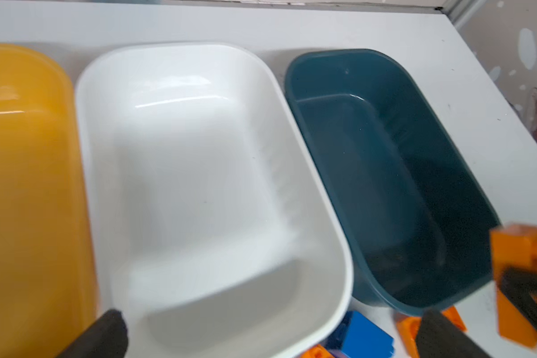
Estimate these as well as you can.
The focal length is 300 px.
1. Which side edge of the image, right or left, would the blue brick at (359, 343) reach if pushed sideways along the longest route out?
Left.
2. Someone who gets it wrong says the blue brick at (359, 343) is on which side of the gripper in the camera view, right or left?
Left.
